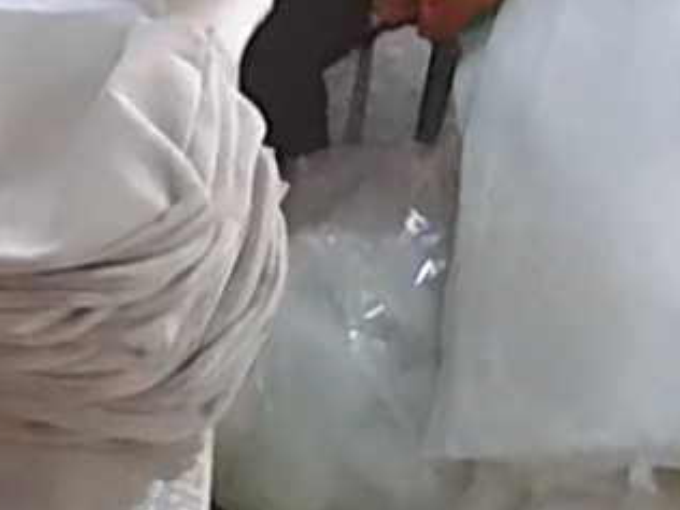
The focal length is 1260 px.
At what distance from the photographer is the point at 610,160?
1.243 m

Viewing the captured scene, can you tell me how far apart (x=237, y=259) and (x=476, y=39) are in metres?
0.754

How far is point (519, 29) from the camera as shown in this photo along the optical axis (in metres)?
1.432

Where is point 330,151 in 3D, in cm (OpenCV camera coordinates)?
(-1.5, -13.9, 171.4)

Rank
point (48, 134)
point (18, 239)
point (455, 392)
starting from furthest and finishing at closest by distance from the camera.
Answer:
point (455, 392) > point (48, 134) > point (18, 239)

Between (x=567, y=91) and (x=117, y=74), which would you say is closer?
(x=117, y=74)

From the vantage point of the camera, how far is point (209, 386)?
0.832m

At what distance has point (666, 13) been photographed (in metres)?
1.373

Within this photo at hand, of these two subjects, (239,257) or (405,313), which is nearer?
(239,257)

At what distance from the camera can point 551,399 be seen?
1.188 metres

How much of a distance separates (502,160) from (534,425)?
11.57 inches

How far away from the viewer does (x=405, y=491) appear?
1323mm

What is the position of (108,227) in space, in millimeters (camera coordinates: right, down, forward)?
(-134, -16, 723)

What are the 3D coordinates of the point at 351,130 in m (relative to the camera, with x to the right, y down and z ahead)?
(0.017, -0.207, 2.119)

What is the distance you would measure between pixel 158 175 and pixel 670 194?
59.1 centimetres

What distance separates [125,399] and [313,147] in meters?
0.930

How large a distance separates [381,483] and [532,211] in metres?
0.319

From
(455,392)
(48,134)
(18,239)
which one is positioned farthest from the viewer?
(455,392)

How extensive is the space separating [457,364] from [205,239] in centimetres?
58.0

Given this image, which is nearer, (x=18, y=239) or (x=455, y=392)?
(x=18, y=239)

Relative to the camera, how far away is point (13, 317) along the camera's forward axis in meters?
0.720

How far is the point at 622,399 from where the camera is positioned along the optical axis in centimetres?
115.3

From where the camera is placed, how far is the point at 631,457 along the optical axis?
1.144m
